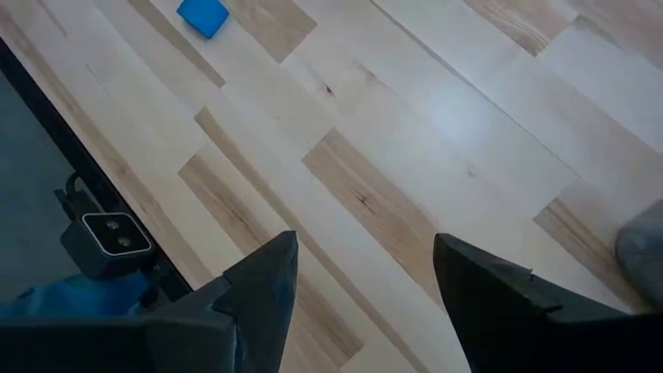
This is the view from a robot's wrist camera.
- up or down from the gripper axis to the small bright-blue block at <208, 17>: Up
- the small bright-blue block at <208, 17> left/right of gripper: Left
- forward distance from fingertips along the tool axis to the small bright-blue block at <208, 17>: 226 mm
